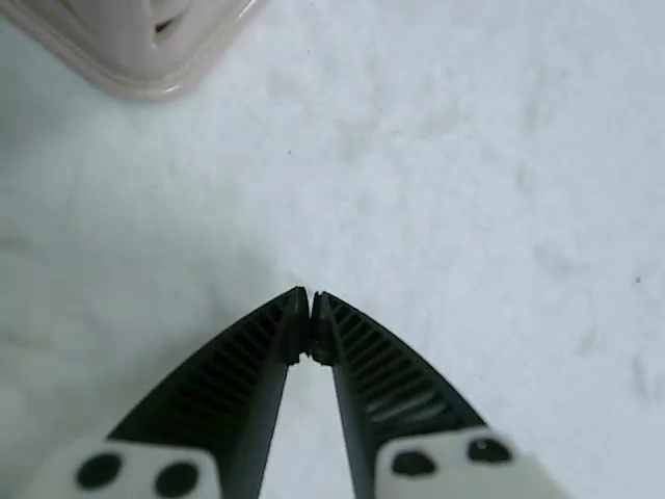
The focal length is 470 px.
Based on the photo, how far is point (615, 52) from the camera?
0.762 feet

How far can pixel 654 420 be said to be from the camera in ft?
0.793

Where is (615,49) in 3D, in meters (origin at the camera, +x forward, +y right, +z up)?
(0.232, 0.142, 0.095)

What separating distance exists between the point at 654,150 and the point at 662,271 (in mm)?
63

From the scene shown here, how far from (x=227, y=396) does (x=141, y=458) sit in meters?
0.021

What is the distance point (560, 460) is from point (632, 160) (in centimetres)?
15.1

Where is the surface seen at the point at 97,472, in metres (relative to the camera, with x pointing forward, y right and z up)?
(0.075, -0.036, -0.036)

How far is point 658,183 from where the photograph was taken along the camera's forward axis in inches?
9.53

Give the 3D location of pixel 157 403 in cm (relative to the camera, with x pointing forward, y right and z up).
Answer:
(9.1, -3.3, -3.1)

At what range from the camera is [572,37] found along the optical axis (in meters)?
0.224

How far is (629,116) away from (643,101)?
0.042ft

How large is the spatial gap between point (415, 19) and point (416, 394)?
16.5 centimetres

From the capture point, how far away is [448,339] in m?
0.204

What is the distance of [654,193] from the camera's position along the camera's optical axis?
0.241 m

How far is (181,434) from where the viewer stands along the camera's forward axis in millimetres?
85

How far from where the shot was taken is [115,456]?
77mm

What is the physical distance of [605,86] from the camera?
0.231 metres

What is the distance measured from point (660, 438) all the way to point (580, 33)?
0.683 ft
